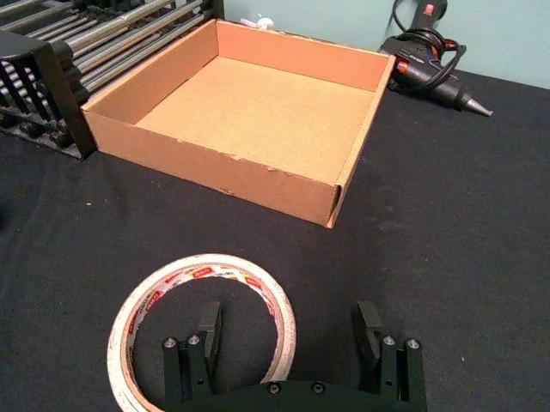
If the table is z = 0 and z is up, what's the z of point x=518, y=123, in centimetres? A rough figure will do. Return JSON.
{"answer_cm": 0}

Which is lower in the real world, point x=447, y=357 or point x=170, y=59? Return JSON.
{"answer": "point x=447, y=357"}

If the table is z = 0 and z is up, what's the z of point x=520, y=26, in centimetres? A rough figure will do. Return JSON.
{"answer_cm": 5}

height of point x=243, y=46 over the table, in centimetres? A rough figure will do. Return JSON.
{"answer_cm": 2}

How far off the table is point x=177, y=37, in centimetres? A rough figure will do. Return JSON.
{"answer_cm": 4}

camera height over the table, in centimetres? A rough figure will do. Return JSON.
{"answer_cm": 18}

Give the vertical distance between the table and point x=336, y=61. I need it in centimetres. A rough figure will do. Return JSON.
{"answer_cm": 2}

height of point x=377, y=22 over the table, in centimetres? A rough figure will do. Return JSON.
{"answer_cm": 3}

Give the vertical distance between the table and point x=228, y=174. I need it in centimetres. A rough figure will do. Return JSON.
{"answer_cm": 2}

